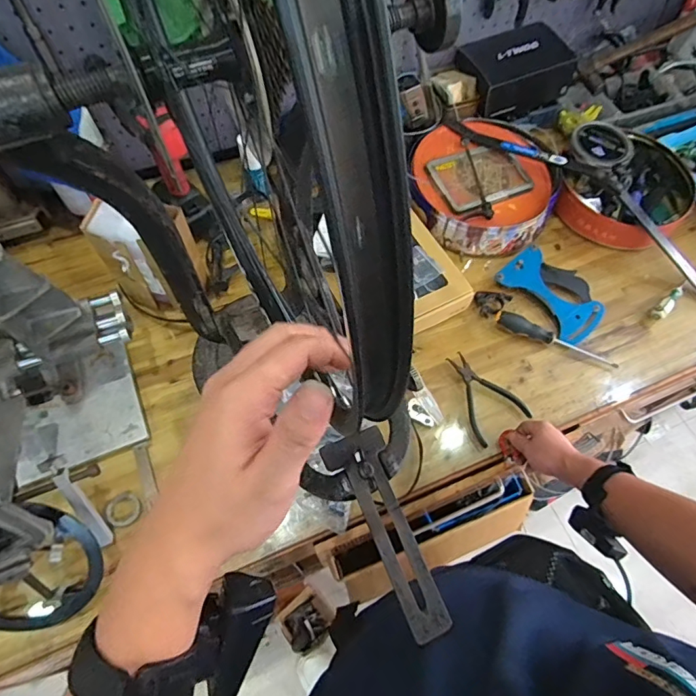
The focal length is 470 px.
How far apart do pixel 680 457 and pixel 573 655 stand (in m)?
1.695

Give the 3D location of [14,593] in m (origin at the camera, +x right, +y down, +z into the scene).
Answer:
(-0.450, 0.333, 0.662)

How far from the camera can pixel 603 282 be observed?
0.899m

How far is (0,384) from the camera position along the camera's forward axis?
0.676 metres

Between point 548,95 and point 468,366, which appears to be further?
point 548,95

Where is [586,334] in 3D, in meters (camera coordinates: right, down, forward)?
(0.436, -0.024, 0.841)

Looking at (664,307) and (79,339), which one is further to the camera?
(664,307)

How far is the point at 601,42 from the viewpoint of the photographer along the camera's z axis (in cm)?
110.3

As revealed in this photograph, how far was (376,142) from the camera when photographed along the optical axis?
0.139 metres

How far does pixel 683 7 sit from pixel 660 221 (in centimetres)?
56.1

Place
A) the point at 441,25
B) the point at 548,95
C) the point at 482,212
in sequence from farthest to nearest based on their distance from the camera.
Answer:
the point at 548,95 → the point at 482,212 → the point at 441,25

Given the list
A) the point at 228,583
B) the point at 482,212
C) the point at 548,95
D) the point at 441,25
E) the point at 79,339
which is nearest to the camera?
the point at 228,583

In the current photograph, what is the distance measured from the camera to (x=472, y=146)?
0.932 metres

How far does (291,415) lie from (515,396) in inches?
25.12

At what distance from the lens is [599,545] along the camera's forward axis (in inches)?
21.82

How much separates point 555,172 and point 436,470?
63.1cm

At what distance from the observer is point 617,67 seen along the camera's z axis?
108.3 centimetres

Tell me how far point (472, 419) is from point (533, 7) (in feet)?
2.815

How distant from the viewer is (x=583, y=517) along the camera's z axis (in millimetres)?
575

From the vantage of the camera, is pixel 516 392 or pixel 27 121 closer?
pixel 27 121

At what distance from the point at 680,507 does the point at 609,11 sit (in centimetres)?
110.1

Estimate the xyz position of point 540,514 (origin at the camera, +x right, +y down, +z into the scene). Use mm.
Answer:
(567, 490, 1357)

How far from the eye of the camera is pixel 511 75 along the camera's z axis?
0.981m
